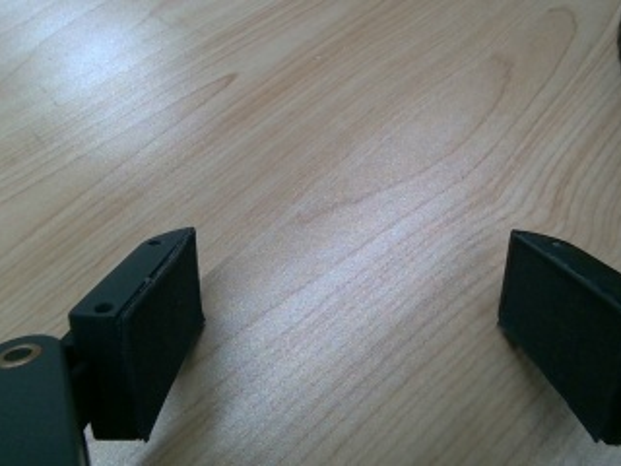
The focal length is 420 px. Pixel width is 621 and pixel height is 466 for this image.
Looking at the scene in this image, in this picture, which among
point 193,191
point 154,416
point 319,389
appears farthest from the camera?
point 193,191

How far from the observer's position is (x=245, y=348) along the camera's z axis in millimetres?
100

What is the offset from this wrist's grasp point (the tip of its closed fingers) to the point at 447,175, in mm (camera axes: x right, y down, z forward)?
(30, -24, 10)

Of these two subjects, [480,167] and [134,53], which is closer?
[480,167]

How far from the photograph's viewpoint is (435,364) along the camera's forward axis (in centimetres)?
9.8

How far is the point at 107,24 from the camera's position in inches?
6.25

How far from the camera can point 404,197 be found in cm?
12.0

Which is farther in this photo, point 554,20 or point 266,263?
point 554,20

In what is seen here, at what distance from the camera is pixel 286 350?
9.9 centimetres

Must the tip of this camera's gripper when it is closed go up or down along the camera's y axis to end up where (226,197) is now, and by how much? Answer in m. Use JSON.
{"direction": "up", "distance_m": 0.018}

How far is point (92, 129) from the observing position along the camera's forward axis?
0.133 meters

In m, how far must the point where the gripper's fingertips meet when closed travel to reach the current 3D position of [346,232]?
0.008

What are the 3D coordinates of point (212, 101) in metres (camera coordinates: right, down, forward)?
(-0.032, -0.043, 0.138)

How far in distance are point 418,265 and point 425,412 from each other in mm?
36

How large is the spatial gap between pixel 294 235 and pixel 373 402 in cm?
4.6

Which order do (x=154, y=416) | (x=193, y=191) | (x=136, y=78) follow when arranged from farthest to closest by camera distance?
(x=136, y=78) > (x=193, y=191) > (x=154, y=416)

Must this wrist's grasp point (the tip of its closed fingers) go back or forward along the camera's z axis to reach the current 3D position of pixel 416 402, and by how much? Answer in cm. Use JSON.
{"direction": "back", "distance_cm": 2.0}

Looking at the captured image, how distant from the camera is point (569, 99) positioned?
5.44 inches

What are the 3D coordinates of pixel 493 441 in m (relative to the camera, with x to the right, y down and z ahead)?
(0.039, 0.045, 0.089)

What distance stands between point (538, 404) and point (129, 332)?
87 millimetres

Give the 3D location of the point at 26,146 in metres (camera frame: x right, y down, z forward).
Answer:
(-0.088, -0.027, 0.130)

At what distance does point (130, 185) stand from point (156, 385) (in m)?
0.070

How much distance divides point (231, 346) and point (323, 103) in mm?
82

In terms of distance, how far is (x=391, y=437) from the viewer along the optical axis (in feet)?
0.295

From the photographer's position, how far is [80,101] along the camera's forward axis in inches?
5.48

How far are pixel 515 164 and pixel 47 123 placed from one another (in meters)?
0.146

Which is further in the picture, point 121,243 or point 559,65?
point 559,65
